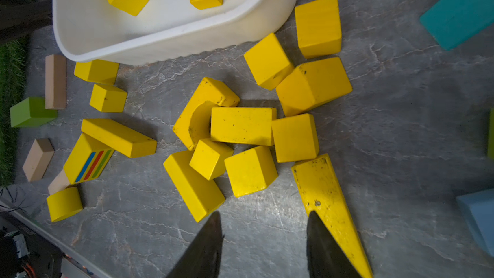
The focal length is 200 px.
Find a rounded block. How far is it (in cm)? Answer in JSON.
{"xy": [63, 202], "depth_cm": 25.5}
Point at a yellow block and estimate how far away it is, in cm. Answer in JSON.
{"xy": [321, 193], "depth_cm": 14.6}
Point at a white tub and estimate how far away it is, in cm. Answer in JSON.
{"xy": [173, 30], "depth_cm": 13.5}
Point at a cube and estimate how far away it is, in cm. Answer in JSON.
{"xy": [250, 167], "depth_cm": 15.1}
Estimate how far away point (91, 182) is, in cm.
27.0
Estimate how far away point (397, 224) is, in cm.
14.2
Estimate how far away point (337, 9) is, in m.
0.13
